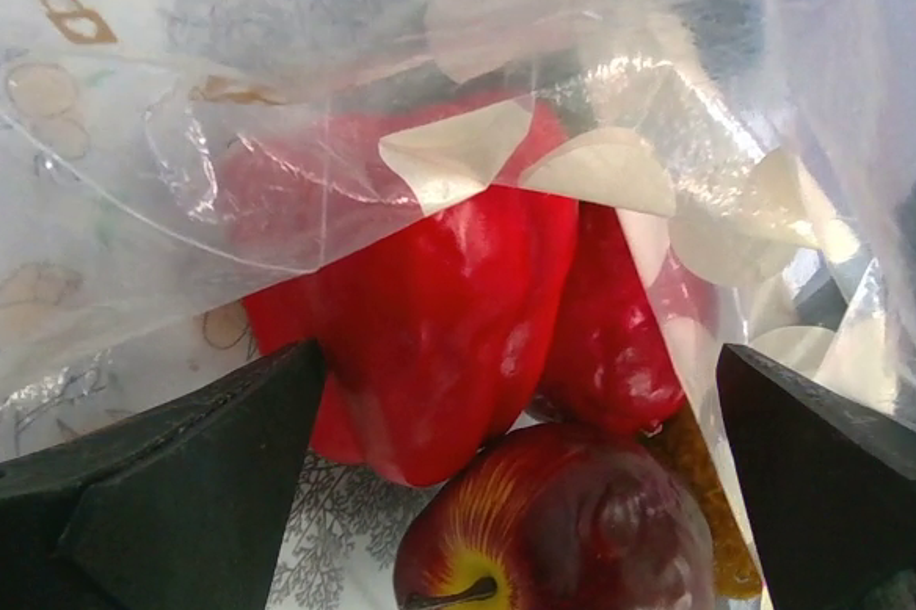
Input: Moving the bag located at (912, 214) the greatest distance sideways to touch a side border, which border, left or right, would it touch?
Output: left
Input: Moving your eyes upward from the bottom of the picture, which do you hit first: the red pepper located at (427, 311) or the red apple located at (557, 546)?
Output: the red apple
